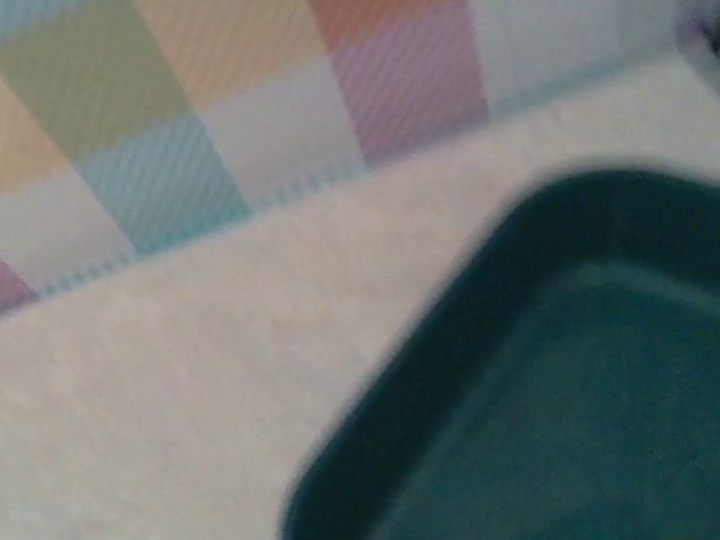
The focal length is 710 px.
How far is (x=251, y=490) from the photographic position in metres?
0.352

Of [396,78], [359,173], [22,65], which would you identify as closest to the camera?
[22,65]

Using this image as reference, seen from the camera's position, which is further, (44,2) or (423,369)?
(44,2)

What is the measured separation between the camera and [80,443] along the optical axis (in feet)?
1.297

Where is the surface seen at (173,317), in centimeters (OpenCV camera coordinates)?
(-11.8, 3.0, 43.8)

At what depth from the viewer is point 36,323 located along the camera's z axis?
1.532 ft

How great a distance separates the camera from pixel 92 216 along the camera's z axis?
472mm

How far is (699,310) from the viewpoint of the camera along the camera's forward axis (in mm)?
353

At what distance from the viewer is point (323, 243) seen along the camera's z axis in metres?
0.444

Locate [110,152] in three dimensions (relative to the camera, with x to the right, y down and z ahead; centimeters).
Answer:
(-15.9, -7.5, 44.0)

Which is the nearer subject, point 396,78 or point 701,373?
point 701,373

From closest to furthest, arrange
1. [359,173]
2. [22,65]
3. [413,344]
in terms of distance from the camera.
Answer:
[413,344], [22,65], [359,173]

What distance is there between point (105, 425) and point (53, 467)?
3.8 cm

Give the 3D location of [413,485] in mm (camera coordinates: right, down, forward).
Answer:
(25, 101, 330)

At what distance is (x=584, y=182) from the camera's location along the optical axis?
34.4 centimetres

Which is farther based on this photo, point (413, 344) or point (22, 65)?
point (22, 65)

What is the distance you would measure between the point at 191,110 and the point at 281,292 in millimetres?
126

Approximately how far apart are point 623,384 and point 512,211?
0.314ft

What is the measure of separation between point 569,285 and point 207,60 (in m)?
0.239

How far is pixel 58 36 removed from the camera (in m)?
0.380

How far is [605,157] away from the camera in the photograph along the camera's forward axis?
16.93 inches

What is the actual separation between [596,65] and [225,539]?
1.241ft

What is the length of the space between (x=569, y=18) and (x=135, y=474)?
378mm
